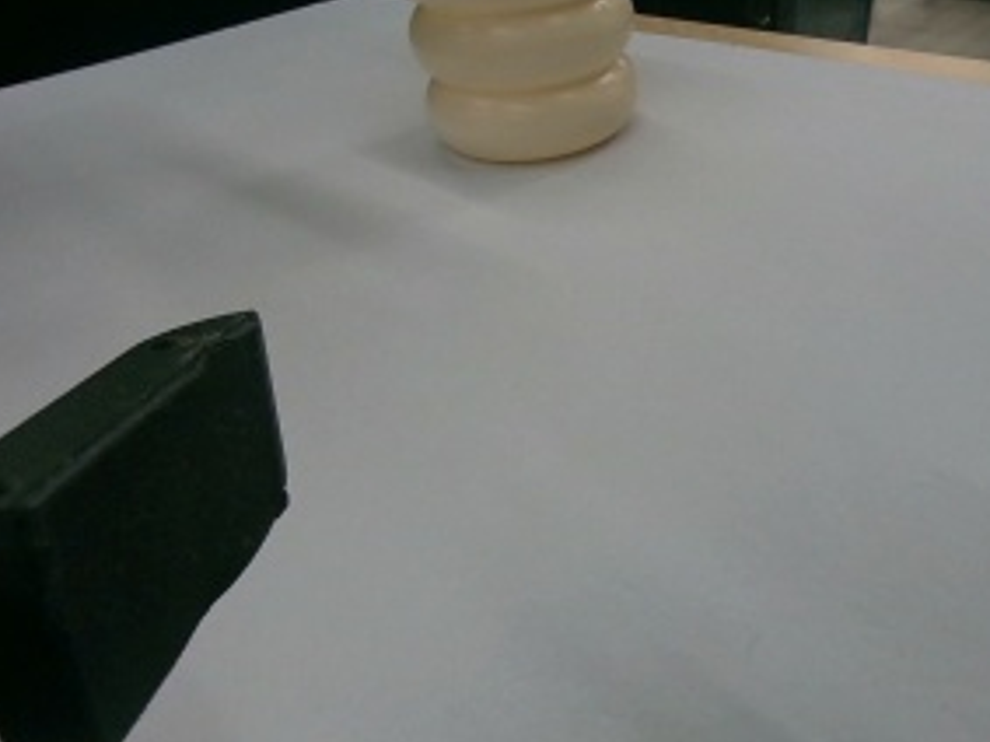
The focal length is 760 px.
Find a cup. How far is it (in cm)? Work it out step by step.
Pixel: (529, 47)
Endpoints: (414, 47), (624, 47)
Size in the image = 624 - 414 = 210 px
True size ~ 9.2 cm
Distance = focal length * true size / size in the image = 760 * 9.2 / 210 = 33.3 cm
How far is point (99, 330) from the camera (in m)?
0.264
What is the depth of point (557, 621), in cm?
15.8
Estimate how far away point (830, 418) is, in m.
0.199
